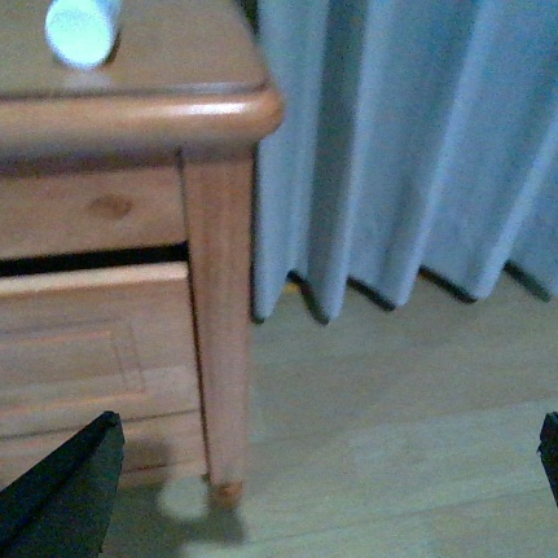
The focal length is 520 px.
fingertip plane to the drawer at (80, 212) = 190mm.
sideways alignment to the drawer at (80, 212) = Left: 119mm.
